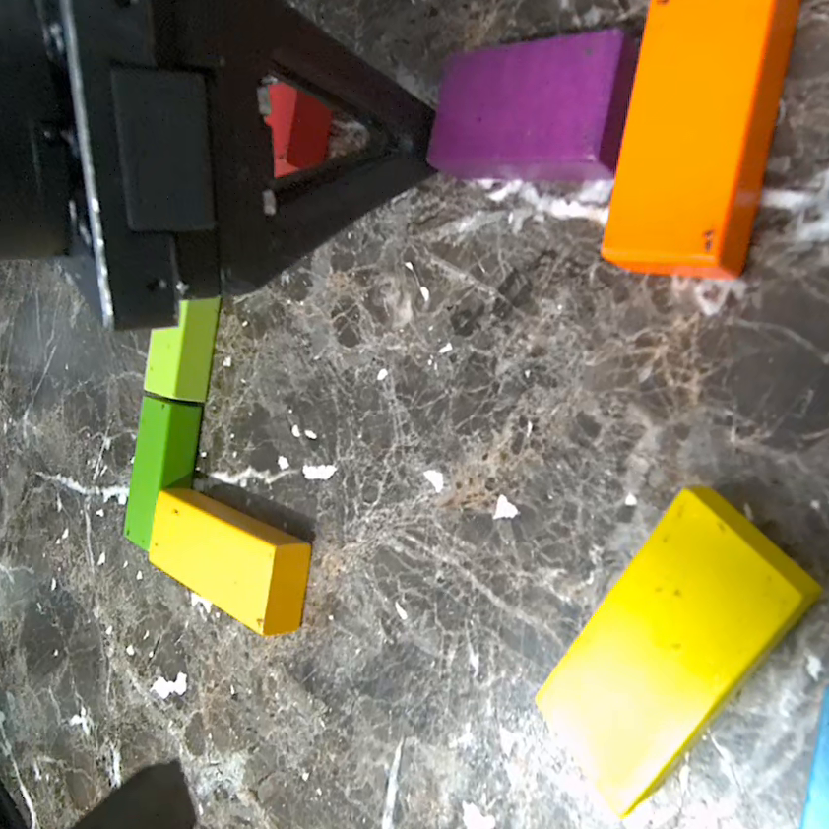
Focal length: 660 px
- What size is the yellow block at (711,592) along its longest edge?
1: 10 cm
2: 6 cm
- 2
